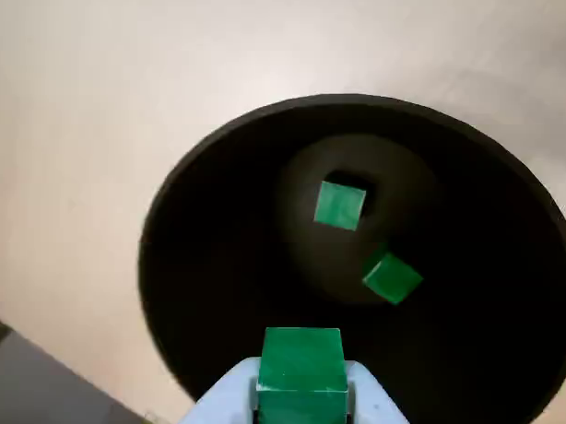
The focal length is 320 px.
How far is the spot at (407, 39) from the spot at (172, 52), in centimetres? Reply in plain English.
The distance separating the spot at (407, 39) and the spot at (172, 52) is roughly 13.0 centimetres.
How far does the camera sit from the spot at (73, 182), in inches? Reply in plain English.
The camera sees the spot at (73, 182) at a depth of 10.0 inches.
